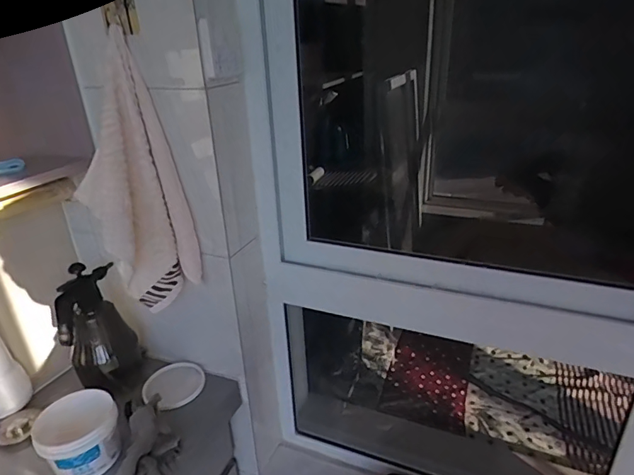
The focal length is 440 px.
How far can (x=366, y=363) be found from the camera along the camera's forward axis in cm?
155.5

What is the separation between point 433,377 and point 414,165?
1.219m

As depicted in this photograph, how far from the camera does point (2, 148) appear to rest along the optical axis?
2.793 ft

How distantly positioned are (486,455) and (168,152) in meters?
1.041

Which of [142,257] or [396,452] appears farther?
[396,452]

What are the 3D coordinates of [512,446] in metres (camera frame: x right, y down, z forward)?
(0.524, 0.561, 1.195)

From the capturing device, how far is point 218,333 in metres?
0.948

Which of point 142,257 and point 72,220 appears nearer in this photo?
point 142,257

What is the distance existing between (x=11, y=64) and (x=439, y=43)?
2.176m

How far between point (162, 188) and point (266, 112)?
0.236m

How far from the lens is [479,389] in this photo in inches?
56.57

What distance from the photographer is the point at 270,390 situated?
108.5cm

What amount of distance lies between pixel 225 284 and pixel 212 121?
1.033ft

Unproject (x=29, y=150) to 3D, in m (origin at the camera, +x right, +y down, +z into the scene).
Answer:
(-0.569, -0.171, 0.879)

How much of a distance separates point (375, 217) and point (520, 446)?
3.413 feet

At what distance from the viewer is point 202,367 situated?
0.984 metres

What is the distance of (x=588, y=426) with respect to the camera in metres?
1.326

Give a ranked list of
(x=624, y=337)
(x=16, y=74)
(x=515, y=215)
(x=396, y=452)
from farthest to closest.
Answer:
(x=515, y=215) > (x=396, y=452) > (x=16, y=74) > (x=624, y=337)

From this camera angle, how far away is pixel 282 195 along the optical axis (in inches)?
35.30

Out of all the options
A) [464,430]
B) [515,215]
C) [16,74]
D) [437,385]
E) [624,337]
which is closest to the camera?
[624,337]

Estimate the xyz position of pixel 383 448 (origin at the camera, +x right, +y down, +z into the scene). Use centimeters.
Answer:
(16.4, 52.0, 109.4)

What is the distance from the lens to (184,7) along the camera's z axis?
0.684m
